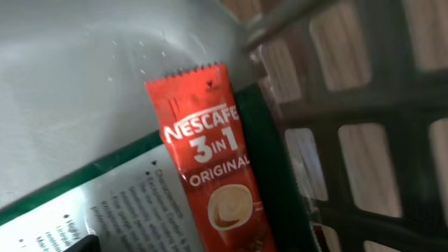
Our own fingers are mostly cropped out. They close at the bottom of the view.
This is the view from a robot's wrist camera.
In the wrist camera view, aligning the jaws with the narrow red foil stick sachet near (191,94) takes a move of 0 centimetres to the right and 5 centimetres up.
